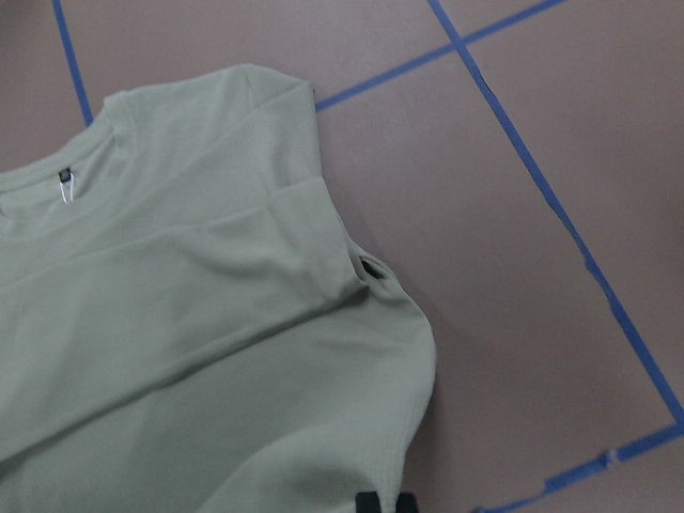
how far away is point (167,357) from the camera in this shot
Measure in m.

0.454

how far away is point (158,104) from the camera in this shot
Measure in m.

0.537

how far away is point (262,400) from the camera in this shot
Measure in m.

0.432

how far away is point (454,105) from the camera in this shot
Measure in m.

0.488

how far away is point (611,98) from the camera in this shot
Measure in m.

0.467

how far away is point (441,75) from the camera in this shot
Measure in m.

0.500

